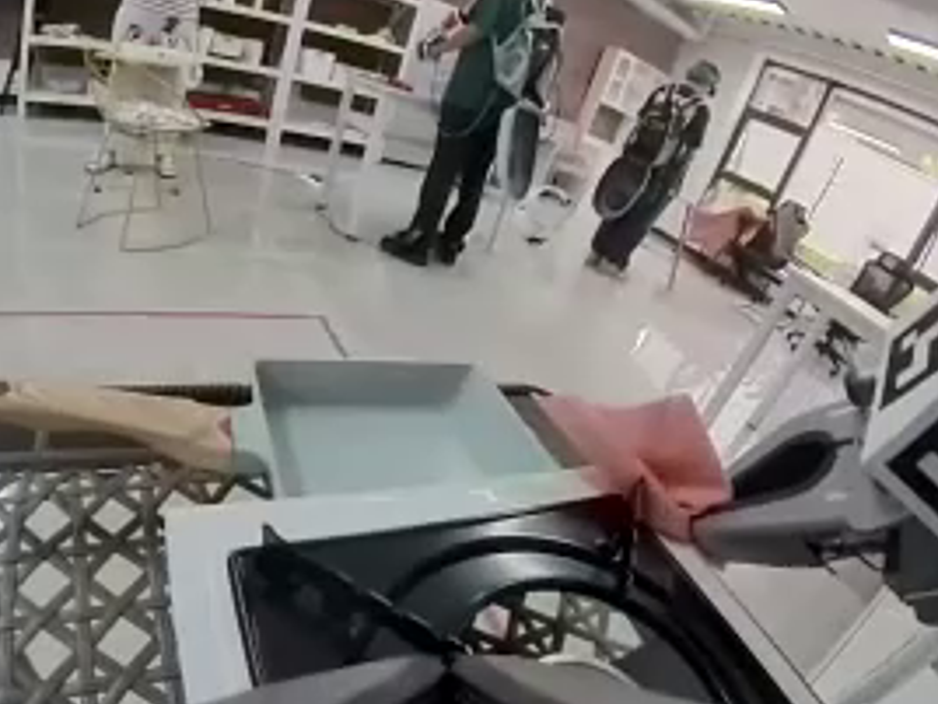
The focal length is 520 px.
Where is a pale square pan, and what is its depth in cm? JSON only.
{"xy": [376, 432], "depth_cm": 40.8}
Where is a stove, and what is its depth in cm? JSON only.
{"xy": [376, 527], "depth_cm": 22.2}
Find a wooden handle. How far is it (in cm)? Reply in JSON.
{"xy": [92, 411], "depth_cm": 25.2}
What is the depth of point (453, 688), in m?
0.100
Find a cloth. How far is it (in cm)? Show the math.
Location: (635, 450)
Edge pixels: (602, 484), (687, 400)
Size in the image = sqrt((687 - 602)**2 + (484 - 400)**2) = 120 px
Physical size ~ 6.8 cm
Distance = focal length * physical size / size in the image = 520 * 6.8 / 120 = 29.5 cm
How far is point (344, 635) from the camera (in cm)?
17.6
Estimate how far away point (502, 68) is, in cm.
212.0
